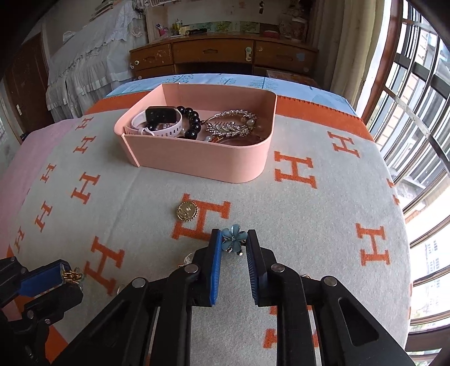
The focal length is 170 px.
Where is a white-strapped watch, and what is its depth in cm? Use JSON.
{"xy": [157, 118], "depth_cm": 20.3}
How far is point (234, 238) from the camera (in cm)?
12.7
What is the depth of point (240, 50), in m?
0.721
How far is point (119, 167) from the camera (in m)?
0.188
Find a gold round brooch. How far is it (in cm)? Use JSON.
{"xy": [186, 211], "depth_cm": 15.3}
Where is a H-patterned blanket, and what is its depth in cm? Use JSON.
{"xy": [323, 225], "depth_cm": 14.7}
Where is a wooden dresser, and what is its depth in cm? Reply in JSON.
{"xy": [219, 56], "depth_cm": 77.2}
